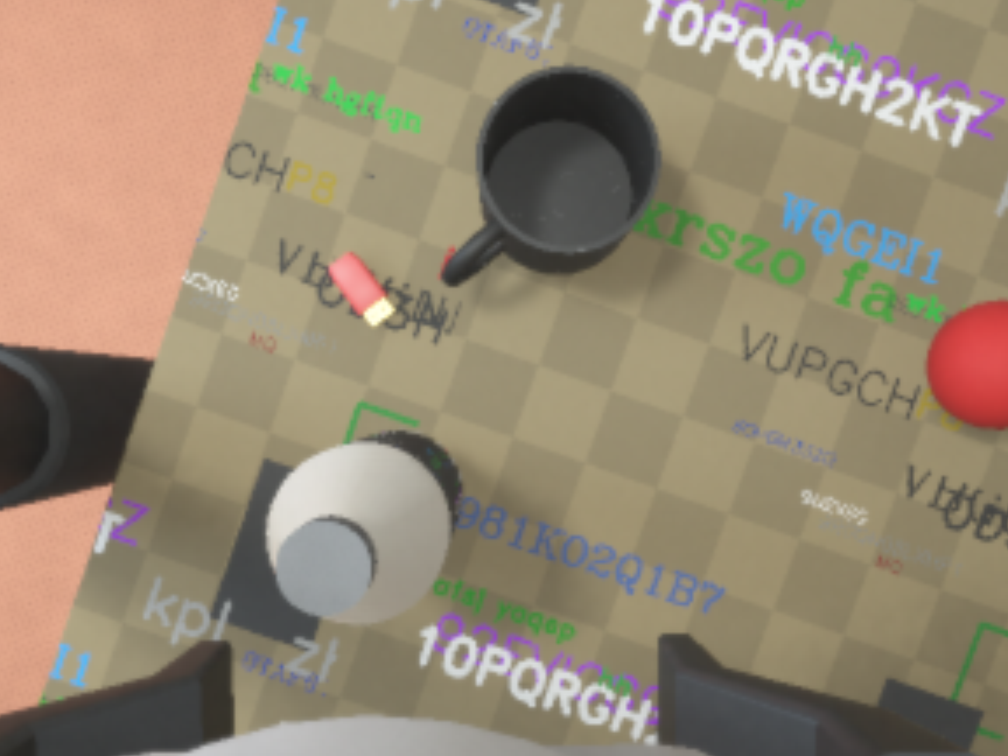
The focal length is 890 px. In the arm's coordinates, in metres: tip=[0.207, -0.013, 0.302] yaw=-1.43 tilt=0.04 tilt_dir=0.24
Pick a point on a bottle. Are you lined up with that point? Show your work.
Bottle: pixel (376, 502)
Where the gripper would land: (483, 491)
Error right in the picture ≈ -0.034 m
Error up in the picture ≈ 0.017 m
Picture right, in the arm's axes = (cos(yaw), sin(yaw)) = (cos(-1.43), sin(-1.43)) = (0.140, -0.990)
Picture up, in the arm's axes = (-sin(yaw), cos(yaw)) = (0.990, 0.140)
Move = error right · picture right + error up · picture up = -0.034 · (0.140, -0.990) + 0.017 · (0.990, 0.140) = (0.012, 0.036) m
New position = tip + move = (0.207, -0.013) + (0.012, 0.036) = (0.219, 0.023) m
Length of the move = √(0.012² + 0.036²) = 0.038 m
Lined up (within 0.02 m)? 0.038 ≥ 0.02, so no
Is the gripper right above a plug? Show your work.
Plug: pixel (362, 288)
Where the gripper would land: (483, 491)
Error right in the picture ≈ -0.064 m
Error up in the picture ≈ 0.112 m
Picture right, in the arm's axes = (cos(yaw), sin(yaw)) = (cos(-1.43), sin(-1.43)) = (0.140, -0.990)
Picture up, in the arm's axes = (-sin(yaw), cos(yaw)) = (0.990, 0.140)
Move = error right · picture right + error up · picture up = -0.064 · (0.140, -0.990) + 0.112 · (0.990, 0.140) = (0.102, 0.079) m
New position = tip + move = (0.207, -0.013) + (0.102, 0.079) = (0.309, 0.066) m
Length of the move = √(0.102² + 0.079²) = 0.129 m
Lined up (within 0.02 m)? 0.129 ≥ 0.02, so no
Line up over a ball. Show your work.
Ball: pixel (999, 365)
Where the gripper would land: (483, 491)
Error right in the picture ≈ 0.250 m
Error up in the picture ≈ 0.067 m
Picture right, in the arm's axes = (cos(yaw), sin(yaw)) = (cos(-1.43), sin(-1.43)) = (0.140, -0.990)
Picture up, in the arm's axes = (-sin(yaw), cos(yaw)) = (0.990, 0.140)
Move = error right · picture right + error up · picture up = 0.250 · (0.140, -0.990) + 0.067 · (0.990, 0.140) = (0.101, -0.238) m
New position = tip + move = (0.207, -0.013) + (0.101, -0.238) = (0.308, -0.251) m
Length of the move = √(0.101² + (-0.238)²) = 0.259 m
Already lined up (within 0.02 m)? 0.259 ≥ 0.02, so no
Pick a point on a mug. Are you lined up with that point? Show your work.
Mug: pixel (561, 173)
Where the gripper would land: (483, 491)
Error right in the picture ≈ 0.044 m
Error up in the picture ≈ 0.174 m
Picture right, in the arm's axes = (cos(yaw), sin(yaw)) = (cos(-1.43), sin(-1.43)) = (0.140, -0.990)
Picture up, in the arm's axes = (-sin(yaw), cos(yaw)) = (0.990, 0.140)
Move = error right · picture right + error up · picture up = 0.044 · (0.140, -0.990) + 0.174 · (0.990, 0.140) = (0.178, -0.019) m
New position = tip + move = (0.207, -0.013) + (0.178, -0.019) = (0.385, -0.032) m
Length of the move = √(0.178² + (-0.019)²) = 0.179 m
Lined up (within 0.02 m)? 0.179 ≥ 0.02, so no
